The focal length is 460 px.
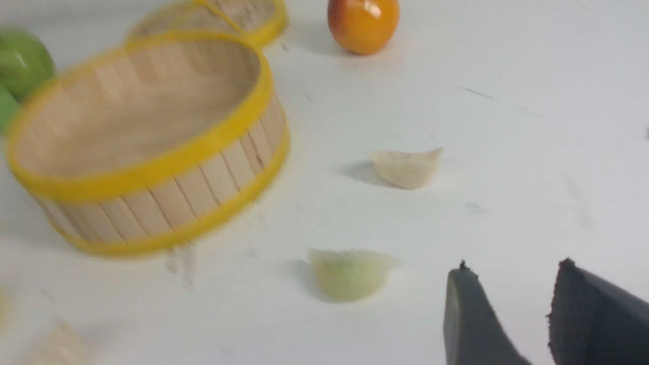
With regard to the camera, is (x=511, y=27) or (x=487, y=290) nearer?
(x=487, y=290)

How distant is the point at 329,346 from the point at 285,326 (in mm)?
32

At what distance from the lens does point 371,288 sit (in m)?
0.275

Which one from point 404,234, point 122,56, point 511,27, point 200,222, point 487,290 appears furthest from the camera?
point 511,27

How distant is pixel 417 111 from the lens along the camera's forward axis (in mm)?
416

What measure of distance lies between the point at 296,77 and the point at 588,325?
45.7 cm

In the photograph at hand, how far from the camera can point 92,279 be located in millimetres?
340

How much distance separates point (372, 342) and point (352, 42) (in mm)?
345

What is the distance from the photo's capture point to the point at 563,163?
32.8 centimetres

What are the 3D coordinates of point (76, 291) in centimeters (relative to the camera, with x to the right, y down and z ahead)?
(-18.6, 7.3, 33.4)

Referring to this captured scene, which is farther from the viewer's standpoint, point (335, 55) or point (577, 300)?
point (335, 55)

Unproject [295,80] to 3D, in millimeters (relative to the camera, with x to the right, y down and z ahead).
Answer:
(-43, -121, 506)

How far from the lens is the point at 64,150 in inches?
15.78

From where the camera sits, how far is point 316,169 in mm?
381

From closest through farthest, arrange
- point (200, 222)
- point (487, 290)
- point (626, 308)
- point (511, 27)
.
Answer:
point (626, 308)
point (487, 290)
point (200, 222)
point (511, 27)

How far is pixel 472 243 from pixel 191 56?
331 mm

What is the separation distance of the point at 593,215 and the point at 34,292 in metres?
0.392

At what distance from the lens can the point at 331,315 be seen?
0.273 metres

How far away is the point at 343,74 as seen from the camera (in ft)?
1.636

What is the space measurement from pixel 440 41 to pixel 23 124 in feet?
1.355

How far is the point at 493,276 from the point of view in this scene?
0.268 m

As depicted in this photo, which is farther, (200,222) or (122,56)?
(122,56)

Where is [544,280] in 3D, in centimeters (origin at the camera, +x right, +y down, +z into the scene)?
(11.8, 5.0, 25.9)
